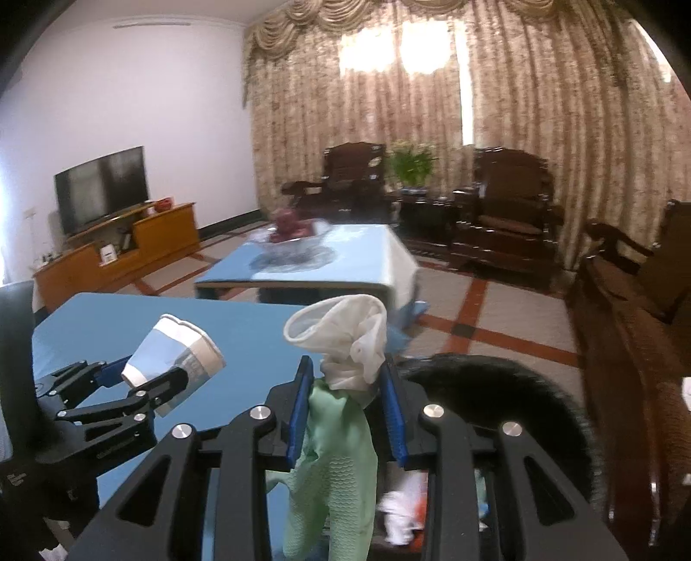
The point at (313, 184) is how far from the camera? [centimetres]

about 260cm

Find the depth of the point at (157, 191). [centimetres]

about 241cm

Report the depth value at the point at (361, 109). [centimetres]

about 239cm

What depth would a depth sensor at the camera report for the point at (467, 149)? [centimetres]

about 204cm

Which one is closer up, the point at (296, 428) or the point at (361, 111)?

the point at (296, 428)

